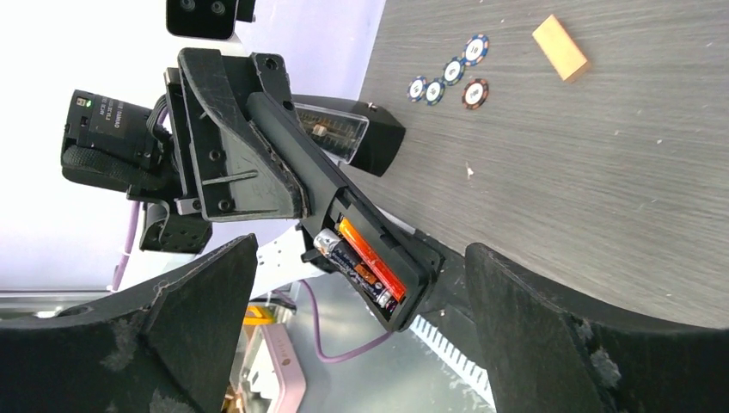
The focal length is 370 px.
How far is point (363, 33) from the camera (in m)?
0.751
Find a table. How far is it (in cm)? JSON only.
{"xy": [602, 171], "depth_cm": 34.0}
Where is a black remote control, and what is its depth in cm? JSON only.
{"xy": [384, 238], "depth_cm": 14.4}
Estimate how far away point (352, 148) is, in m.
0.574
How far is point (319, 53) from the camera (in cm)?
72.1
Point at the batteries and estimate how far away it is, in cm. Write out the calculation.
Position in the image: (365, 258)
Edge pixels: (341, 220), (404, 298)
Size in the image = sqrt((404 - 341)^2 + (298 - 220)^2) = 100 px
Actual size ≈ 4.2 cm
Depth = focal length * actual size / size in the image = 370 * 4.2 / 100 = 15.5 cm
